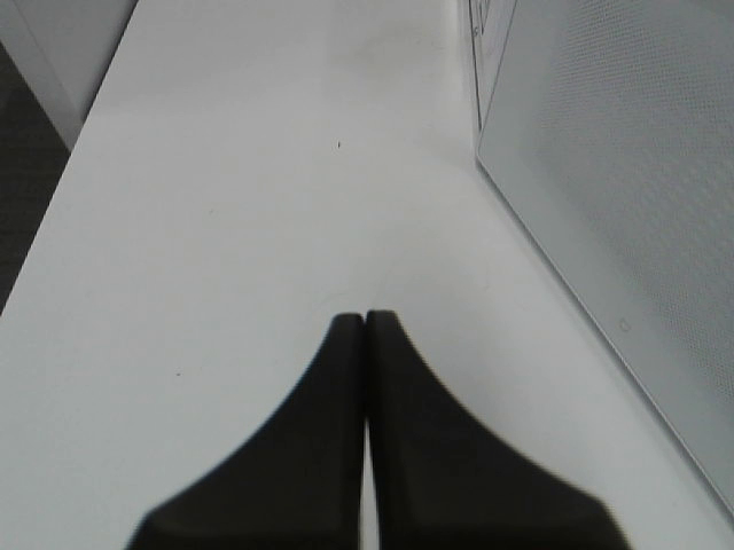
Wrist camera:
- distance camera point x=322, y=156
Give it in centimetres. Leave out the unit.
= 48.2
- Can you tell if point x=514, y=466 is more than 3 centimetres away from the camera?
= yes
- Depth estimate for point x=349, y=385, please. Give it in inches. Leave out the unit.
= 3.5
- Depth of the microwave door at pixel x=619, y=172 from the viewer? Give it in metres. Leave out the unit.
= 0.314
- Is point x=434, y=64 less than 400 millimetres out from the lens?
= no
